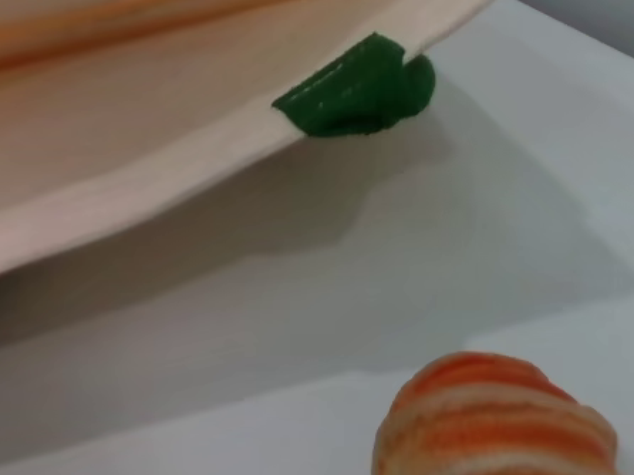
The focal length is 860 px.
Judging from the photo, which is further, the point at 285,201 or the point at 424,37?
the point at 285,201

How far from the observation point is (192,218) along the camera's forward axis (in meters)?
0.342

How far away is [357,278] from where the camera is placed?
31.1 centimetres

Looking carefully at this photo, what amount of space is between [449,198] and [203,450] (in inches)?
5.68

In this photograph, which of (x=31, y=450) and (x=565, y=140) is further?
(x=565, y=140)

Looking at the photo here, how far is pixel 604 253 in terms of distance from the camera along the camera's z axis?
0.313 metres

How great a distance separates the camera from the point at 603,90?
0.401m

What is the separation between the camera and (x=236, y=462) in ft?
0.830

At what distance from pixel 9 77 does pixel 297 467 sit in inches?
8.24

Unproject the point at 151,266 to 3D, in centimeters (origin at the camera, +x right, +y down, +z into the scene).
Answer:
(-6.1, 1.1, 32.1)

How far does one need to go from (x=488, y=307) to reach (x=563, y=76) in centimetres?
16.8

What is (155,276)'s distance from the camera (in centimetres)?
31.7

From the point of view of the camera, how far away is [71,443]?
10.31 inches

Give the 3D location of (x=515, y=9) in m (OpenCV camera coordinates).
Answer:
(0.110, -0.127, 0.472)

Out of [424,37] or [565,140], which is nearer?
[424,37]

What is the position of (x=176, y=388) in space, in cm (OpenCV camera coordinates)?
(-4.4, 4.8, 27.6)

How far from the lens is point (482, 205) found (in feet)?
1.111

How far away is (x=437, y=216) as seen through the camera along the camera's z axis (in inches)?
13.17

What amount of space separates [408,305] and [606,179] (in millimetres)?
110

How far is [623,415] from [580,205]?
10.2 cm

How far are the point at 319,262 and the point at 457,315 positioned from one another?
0.056m
